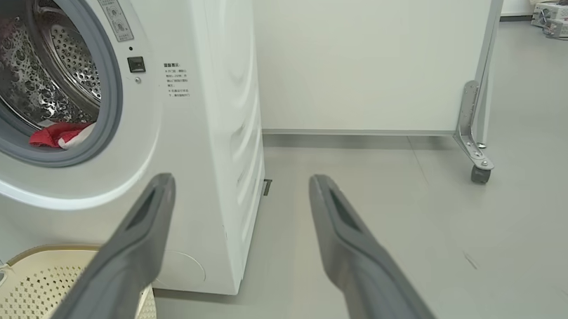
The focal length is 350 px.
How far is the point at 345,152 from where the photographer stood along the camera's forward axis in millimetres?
1111

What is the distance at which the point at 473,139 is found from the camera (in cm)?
104.4

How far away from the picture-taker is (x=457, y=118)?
1.045 metres

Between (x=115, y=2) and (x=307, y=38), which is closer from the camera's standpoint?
(x=115, y=2)

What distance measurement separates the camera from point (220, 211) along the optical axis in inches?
20.35

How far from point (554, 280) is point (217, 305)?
59.9 cm

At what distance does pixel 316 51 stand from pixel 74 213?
75.2 centimetres

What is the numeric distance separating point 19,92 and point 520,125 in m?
1.415

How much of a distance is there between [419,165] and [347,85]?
0.299m

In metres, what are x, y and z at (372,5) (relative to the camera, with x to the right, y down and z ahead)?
(0.223, -0.396, 0.951)

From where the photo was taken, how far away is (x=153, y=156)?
48.0 cm

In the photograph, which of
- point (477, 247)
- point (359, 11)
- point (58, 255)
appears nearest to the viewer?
point (58, 255)

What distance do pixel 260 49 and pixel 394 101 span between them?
408 millimetres

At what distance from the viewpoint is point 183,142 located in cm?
46.6

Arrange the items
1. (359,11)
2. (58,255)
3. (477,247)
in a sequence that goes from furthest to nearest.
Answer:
1. (359,11)
2. (477,247)
3. (58,255)

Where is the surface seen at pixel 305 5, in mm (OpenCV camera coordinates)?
(54, -409, 956)

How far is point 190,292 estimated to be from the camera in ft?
2.107

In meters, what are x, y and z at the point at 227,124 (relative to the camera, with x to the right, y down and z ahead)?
(-0.090, -0.056, 0.543)

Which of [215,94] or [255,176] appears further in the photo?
[255,176]

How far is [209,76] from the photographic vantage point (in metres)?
0.445

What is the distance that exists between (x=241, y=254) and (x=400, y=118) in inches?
25.92

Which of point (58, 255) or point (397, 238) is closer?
point (58, 255)

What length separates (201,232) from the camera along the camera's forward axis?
0.541 meters
